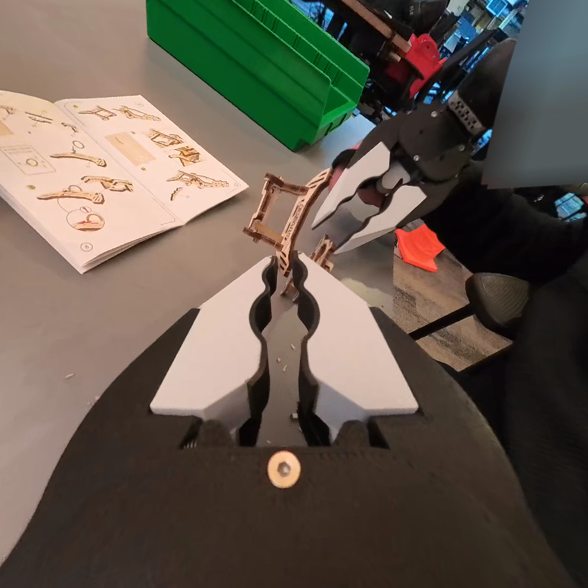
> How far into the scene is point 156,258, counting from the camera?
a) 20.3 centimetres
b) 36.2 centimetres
a)
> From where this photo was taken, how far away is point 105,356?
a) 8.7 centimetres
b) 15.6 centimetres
b)
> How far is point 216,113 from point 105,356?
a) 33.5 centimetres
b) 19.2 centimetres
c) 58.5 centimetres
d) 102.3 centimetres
a)
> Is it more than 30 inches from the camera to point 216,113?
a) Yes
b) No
b)
